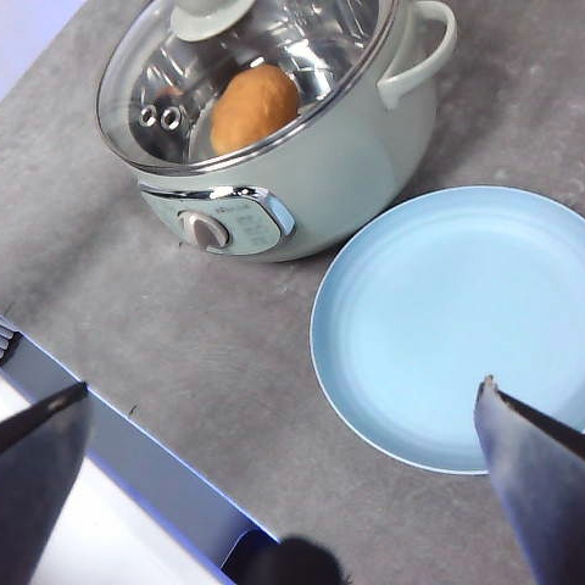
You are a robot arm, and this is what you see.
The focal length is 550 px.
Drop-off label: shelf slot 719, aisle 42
If the end effector travels 130 mm straight along where it's pointed, does it stop short of the plate seen at column 472, row 322? Reply YES or NO.
YES
Lateral shift needed to align the end effector with the plate seen at column 472, row 322, in mm? Roughly is fine.
right by 125 mm
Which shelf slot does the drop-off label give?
The label gives shelf slot 719.
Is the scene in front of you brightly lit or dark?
Brightly lit
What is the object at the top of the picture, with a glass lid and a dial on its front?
An electric cooking pot
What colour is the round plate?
Light blue
